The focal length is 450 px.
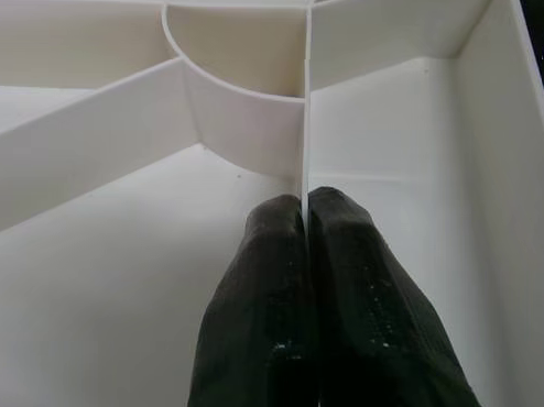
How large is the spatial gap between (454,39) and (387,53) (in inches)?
0.91

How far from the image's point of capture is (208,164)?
5.95 inches

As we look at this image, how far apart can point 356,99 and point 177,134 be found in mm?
59

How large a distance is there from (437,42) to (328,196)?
3.47 inches

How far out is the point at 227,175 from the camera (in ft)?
0.491

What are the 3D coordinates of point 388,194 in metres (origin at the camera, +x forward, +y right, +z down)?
(0.133, 0.034, -0.003)

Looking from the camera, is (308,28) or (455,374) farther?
(308,28)

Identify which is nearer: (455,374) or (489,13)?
(455,374)

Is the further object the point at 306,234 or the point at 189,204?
the point at 189,204

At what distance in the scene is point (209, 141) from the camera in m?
0.147

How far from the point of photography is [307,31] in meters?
0.129

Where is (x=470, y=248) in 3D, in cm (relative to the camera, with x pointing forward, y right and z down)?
(12.4, 5.4, 1.2)

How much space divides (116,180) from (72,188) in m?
0.014

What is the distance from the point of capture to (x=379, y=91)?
5.82 inches

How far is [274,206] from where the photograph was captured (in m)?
0.088

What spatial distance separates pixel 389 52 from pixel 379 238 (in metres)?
0.091

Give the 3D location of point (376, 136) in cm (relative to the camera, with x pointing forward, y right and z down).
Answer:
(14.2, 3.3, -2.1)

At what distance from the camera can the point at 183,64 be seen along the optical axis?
0.123 metres

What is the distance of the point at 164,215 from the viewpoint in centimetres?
14.9

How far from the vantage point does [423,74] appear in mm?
149
